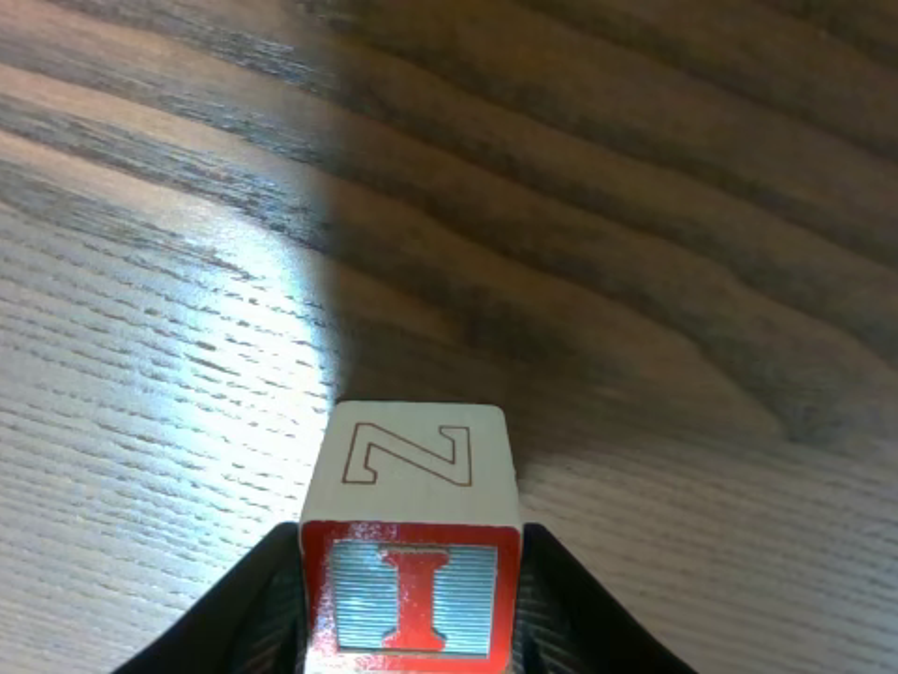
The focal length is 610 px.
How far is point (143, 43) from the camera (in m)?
0.08
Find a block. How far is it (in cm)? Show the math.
Location: (410, 515)
Edge pixels: (302, 537), (519, 537)
Size in pixels = 519 - 302 = 217 px
True size ~ 2.9 cm
Depth = focal length * true size / size in pixels = 610 * 2.9 / 217 = 8.2 cm
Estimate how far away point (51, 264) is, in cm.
9.8
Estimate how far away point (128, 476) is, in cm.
11.6
